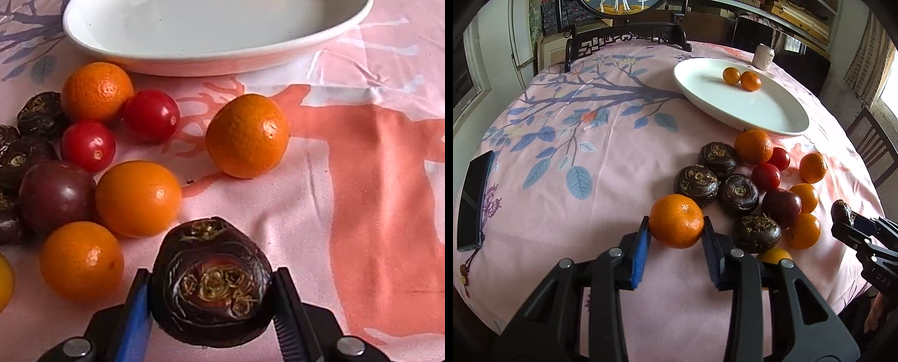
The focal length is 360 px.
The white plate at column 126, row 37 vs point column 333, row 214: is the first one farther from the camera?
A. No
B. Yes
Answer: B. Yes
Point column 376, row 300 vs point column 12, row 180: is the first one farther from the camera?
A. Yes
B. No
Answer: B. No
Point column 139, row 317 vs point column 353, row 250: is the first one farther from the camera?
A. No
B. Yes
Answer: A. No
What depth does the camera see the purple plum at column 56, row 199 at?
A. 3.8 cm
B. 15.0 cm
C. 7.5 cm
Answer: B. 15.0 cm
